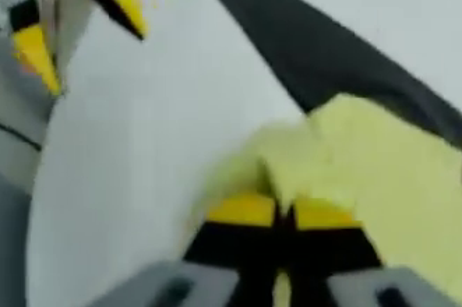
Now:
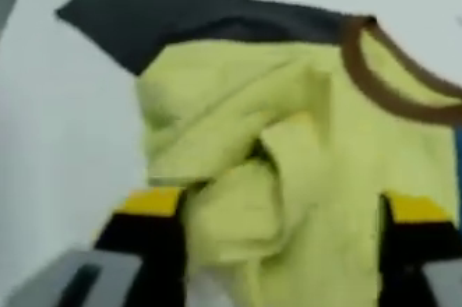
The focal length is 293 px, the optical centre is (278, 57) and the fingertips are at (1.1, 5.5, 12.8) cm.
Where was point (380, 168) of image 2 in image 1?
[458, 256]
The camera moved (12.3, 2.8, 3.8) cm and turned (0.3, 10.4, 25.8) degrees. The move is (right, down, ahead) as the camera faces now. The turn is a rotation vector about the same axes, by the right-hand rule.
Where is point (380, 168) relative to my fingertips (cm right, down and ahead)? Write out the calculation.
In image 1: (458, 256)
Lens distortion: too large to triangulate
Depth ≈ 17.1 cm
Right of the camera ≈ 6.5 cm
Down from the camera ≈ 7.1 cm
Offset = (right, down, depth) − fingertips = (6.5, 7.1, 17.1) − (1.1, 5.5, 12.8) = (5.4, 1.6, 4.3) cm
Would closing now pinch that exact spot? no
